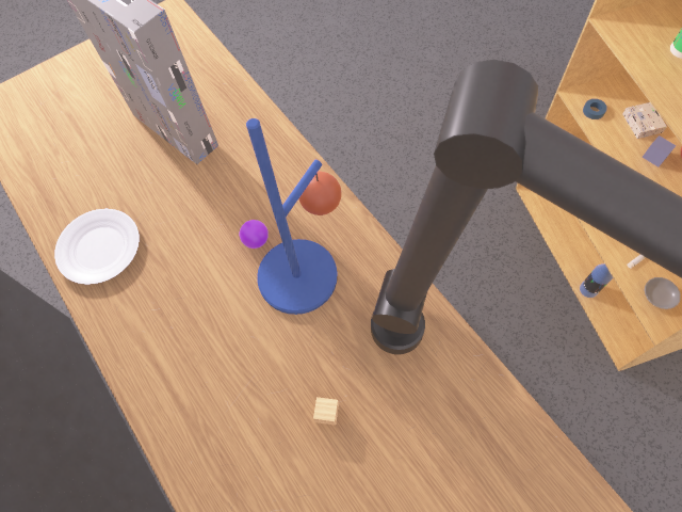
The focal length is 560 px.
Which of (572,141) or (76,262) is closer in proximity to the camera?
(572,141)

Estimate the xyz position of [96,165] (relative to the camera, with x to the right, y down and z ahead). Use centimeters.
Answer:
(-46.7, -17.2, 107.3)

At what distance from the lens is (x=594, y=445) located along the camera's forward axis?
1.687 metres

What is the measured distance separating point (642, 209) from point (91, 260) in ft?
2.865

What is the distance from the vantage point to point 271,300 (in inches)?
36.21

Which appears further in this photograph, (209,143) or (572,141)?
(209,143)

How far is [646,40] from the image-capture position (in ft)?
4.423

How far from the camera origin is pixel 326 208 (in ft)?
2.750

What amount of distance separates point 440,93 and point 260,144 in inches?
72.70

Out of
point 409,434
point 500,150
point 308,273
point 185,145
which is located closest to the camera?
point 500,150

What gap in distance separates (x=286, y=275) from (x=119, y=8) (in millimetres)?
467

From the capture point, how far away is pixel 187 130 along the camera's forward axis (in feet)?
3.224

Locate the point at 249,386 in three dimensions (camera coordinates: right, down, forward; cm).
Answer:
(-14.2, 20.3, 87.4)

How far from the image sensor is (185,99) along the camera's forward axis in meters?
0.936

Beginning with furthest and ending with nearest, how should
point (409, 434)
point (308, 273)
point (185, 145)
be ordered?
point (185, 145), point (308, 273), point (409, 434)

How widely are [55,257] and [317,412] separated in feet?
1.749

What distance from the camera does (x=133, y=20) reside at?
788mm

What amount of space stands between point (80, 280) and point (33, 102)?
0.446 metres

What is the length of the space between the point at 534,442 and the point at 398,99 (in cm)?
174.0

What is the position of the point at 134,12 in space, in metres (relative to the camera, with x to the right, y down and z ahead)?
(-0.292, -0.345, 0.796)

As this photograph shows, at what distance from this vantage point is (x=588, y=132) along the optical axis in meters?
1.551

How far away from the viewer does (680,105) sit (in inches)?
49.59
